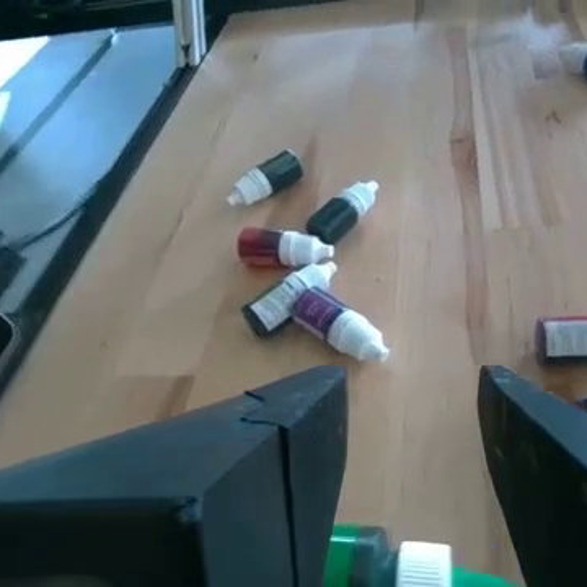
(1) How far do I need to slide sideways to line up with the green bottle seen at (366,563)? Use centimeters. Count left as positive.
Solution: 1.2
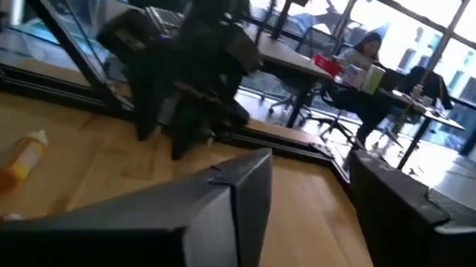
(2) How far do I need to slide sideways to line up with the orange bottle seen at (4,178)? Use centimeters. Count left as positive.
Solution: 33.4
